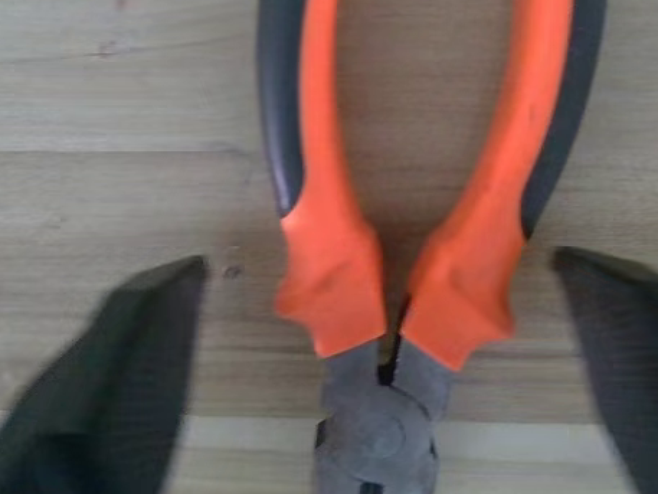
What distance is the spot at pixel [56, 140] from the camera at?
Around 4.2 inches
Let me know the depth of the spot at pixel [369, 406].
Around 3.9 inches
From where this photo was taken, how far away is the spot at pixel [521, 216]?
Around 3.6 inches
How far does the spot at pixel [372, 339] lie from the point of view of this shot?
Around 3.9 inches
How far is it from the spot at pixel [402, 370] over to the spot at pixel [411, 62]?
Around 2.1 inches
